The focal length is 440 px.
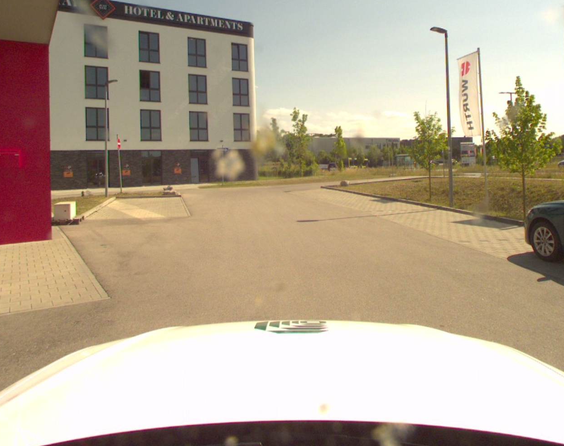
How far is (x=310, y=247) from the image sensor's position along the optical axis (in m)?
8.00

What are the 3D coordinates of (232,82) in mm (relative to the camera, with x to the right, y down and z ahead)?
(-4586, -12425, 38165)

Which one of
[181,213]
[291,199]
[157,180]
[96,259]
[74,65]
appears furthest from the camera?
[157,180]

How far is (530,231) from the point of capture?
722cm

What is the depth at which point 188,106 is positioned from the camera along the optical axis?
119ft

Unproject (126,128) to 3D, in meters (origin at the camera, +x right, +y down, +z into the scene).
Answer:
(-12.37, -7.40, 33.94)

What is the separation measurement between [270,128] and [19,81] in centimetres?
4152

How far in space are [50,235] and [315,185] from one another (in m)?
22.2

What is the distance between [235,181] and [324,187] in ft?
45.9

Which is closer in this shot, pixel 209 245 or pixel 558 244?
pixel 558 244

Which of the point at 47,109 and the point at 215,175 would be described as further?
the point at 215,175

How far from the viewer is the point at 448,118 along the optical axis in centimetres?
1444

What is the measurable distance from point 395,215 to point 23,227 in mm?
9307

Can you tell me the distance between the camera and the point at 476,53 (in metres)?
19.6

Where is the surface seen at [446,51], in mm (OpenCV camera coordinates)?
(5577, -5731, 14198)

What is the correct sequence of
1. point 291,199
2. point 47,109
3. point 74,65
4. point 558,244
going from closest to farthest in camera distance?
point 558,244
point 47,109
point 291,199
point 74,65

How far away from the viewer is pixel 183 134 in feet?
119

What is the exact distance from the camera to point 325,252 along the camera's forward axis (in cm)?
748

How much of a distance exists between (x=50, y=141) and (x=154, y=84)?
32.8 meters

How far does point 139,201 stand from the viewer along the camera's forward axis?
19713 mm

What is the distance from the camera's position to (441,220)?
1175cm

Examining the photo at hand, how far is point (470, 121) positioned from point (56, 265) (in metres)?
19.1

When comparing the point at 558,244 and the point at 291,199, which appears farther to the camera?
the point at 291,199
